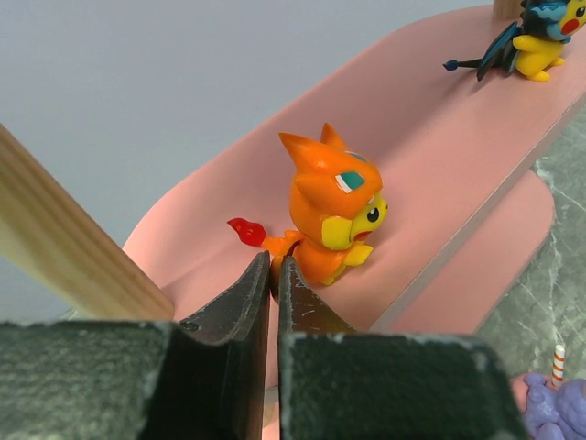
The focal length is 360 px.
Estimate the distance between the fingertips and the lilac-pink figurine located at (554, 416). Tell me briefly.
About 21.6 centimetres from the lilac-pink figurine located at (554, 416).
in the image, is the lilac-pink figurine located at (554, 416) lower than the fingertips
Yes.
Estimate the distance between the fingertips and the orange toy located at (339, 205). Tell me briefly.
About 3.7 centimetres from the orange toy located at (339, 205).
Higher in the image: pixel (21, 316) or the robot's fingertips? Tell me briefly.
In the image, the robot's fingertips appear higher than pixel (21, 316).
